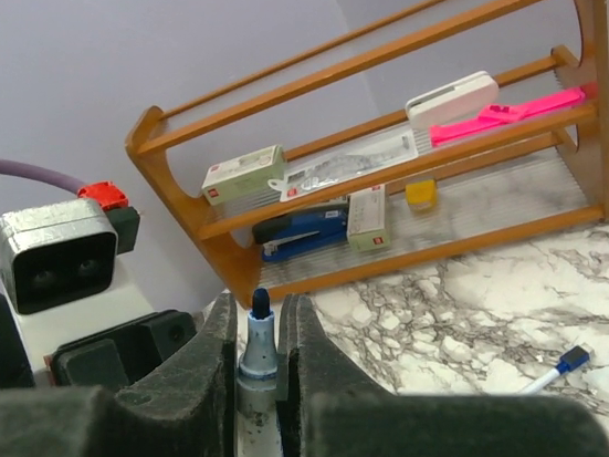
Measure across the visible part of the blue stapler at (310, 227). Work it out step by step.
Actual span ≈ 14.7 cm
Opposite edges: (261, 244), (347, 215)
Span in the image = √((347 - 261)² + (244 - 215)²) = 91 px
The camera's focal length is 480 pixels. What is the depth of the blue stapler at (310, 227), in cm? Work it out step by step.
Distance = focal length × actual span / span in the image = 480 × 14.7 / 91 = 77.5 cm
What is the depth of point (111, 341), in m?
0.196
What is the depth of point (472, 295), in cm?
56.7
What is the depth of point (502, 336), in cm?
51.2
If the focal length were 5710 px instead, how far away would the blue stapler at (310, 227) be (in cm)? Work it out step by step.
Distance = focal length × actual span / span in the image = 5710 × 14.7 / 91 = 922.4 cm
